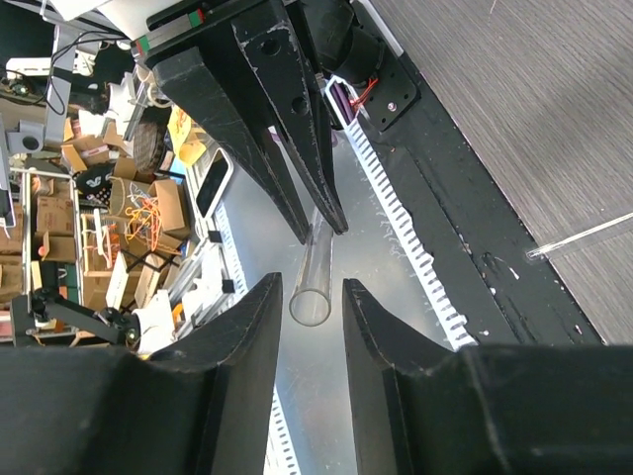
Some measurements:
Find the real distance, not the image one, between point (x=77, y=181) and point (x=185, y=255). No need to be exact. Straight line: 1291 millimeters.
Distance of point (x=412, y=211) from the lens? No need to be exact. That's 458 millimeters.
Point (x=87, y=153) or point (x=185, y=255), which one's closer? It's point (x=185, y=255).
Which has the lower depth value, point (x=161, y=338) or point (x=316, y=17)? It's point (x=316, y=17).
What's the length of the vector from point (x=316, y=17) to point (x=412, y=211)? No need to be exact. Around 237 millimeters, point to point.
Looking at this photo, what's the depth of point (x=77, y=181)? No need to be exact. About 3138 millimeters from the camera.
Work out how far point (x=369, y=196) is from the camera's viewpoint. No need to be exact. 510 millimeters from the camera.
